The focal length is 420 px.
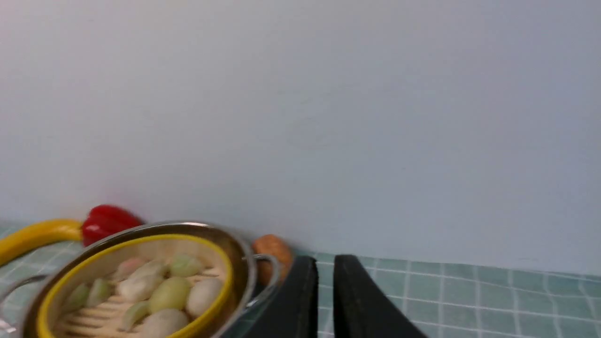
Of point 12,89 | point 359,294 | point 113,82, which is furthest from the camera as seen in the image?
point 12,89

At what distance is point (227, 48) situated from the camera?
1.777 feet

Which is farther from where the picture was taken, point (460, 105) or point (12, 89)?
point (12, 89)

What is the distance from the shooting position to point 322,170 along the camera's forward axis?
0.61 m

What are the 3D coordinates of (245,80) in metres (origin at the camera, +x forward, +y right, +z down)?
(0.559, -0.084, -0.127)

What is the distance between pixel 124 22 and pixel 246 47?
0.17 m

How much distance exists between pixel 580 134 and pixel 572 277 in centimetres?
23.2

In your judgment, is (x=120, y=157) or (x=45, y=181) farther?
(x=45, y=181)

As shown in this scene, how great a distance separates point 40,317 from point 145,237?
0.526ft

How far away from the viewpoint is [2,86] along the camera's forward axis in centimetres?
66.9

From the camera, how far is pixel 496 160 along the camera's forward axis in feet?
1.75

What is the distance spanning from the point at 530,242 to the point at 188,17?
542 millimetres

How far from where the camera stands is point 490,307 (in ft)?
1.89

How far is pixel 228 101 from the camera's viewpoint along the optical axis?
0.58 metres

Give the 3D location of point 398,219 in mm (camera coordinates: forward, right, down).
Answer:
(620, 129, 62)

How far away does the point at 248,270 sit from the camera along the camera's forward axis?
1.838 feet

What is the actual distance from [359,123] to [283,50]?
132 mm

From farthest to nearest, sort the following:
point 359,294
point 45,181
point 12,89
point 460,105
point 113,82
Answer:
point 45,181 > point 12,89 > point 113,82 > point 460,105 > point 359,294

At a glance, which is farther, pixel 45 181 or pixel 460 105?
pixel 45 181

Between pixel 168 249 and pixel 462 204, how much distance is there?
0.42 m

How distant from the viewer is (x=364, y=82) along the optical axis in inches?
20.44

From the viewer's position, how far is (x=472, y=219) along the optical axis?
0.59 meters

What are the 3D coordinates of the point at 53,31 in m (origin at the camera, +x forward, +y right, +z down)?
(0.591, -0.354, -0.201)
